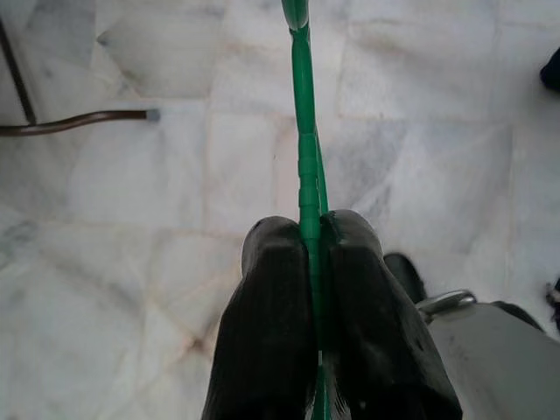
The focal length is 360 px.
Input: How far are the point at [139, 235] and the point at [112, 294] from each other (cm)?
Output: 14.3 centimetres
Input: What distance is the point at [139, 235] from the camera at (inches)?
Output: Around 29.7 inches.
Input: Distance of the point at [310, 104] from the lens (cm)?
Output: About 9.7 centimetres.
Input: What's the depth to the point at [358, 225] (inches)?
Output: Close to 3.3 inches.
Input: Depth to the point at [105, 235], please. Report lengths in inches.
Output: Roughly 30.8 inches from the viewpoint.
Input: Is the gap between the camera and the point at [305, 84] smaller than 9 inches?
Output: yes
